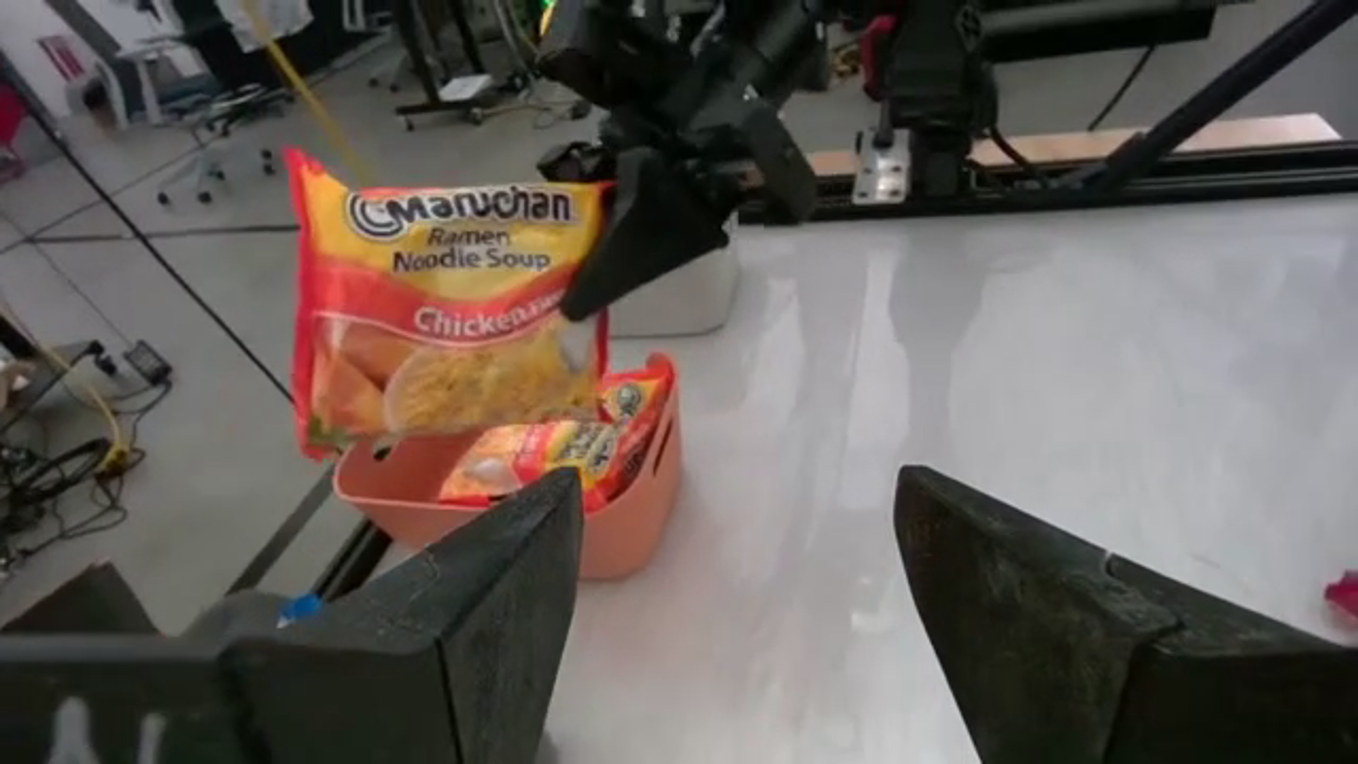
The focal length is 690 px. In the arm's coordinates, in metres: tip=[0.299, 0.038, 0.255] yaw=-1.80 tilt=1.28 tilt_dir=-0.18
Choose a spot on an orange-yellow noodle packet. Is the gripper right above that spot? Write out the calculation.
Orange-yellow noodle packet: pixel (440, 349)
Spot straight below the gripper: below the picture
Offset right in the picture ≈ -0.125 m
Offset up in the picture ≈ 0.164 m
Picture right, in the arm's axes = (cos(yaw), sin(yaw)) = (cos(-1.80), sin(-1.80)) = (-0.227, -0.974)
Picture up, in the arm's axes = (-sin(yaw), cos(yaw)) = (0.974, -0.227)
Move = offset right · picture right + offset up · picture up = -0.125 · (-0.227, -0.974) + 0.164 · (0.974, -0.227) = (0.188, 0.085) m
Goal = tip + move = (0.299, 0.038) + (0.188, 0.085) = (0.487, 0.123) m
Length of the move = √(0.188² + 0.085²) = 0.206 m
Lined up (within 0.02 m)? 0.206 ≥ 0.02, so no
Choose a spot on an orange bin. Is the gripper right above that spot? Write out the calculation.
Orange bin: pixel (620, 533)
Spot straight below the gripper: below the picture
Offset right in the picture ≈ -0.085 m
Offset up in the picture ≈ 0.184 m
Picture right, in the arm's axes = (cos(yaw), sin(yaw)) = (cos(-1.80), sin(-1.80)) = (-0.227, -0.974)
Picture up, in the arm's axes = (-sin(yaw), cos(yaw)) = (0.974, -0.227)
Move = offset right · picture right + offset up · picture up = -0.085 · (-0.227, -0.974) + 0.184 · (0.974, -0.227) = (0.199, 0.041) m
Goal = tip + move = (0.299, 0.038) + (0.199, 0.041) = (0.498, 0.079) m
Length of the move = √(0.199² + 0.041²) = 0.203 m
Lined up (within 0.02 m)? 0.203 ≥ 0.02, so no
